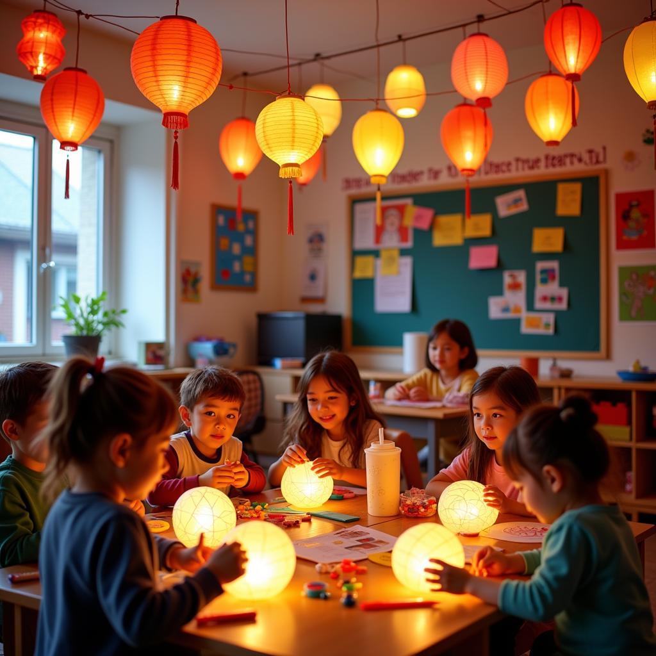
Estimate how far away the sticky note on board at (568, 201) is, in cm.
465.2
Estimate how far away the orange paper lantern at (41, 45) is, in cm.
315.8
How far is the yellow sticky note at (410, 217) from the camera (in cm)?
527.7
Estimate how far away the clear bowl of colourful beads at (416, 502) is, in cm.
193.6
